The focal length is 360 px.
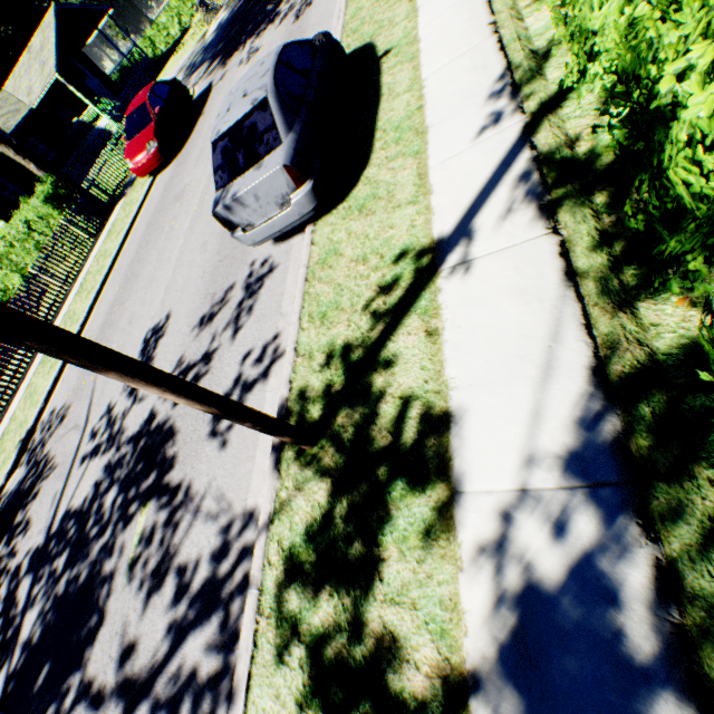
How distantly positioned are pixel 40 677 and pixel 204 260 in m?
7.07

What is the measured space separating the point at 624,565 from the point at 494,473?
87 cm

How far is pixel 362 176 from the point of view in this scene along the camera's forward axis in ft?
18.0

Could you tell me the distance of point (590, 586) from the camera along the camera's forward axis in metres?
2.13

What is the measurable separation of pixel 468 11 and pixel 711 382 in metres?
6.84

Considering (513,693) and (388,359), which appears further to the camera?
(388,359)

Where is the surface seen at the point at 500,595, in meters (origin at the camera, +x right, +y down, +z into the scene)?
(0.95, 1.57, 2.36)

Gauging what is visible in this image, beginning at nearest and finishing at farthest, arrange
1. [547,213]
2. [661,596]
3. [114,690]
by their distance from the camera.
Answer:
[661,596] → [547,213] → [114,690]

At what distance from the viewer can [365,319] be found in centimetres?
412

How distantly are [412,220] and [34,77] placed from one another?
40.0 meters

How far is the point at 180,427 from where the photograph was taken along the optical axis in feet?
18.0

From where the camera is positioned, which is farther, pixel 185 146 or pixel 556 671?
pixel 185 146

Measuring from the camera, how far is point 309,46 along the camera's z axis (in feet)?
20.0

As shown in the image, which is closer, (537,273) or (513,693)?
(513,693)

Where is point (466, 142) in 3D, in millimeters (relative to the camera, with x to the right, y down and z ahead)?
(1379, -2695, 4480)

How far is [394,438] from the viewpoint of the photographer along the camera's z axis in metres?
3.27

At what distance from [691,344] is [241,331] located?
5.27 m

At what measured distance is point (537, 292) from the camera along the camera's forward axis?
311 centimetres

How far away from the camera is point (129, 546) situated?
4.91 m

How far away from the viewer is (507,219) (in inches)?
143

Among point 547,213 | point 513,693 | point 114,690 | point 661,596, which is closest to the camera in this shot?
point 661,596

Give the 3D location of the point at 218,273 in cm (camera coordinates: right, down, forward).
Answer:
(-275, -165, 707)

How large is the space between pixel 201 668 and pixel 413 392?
3.41m
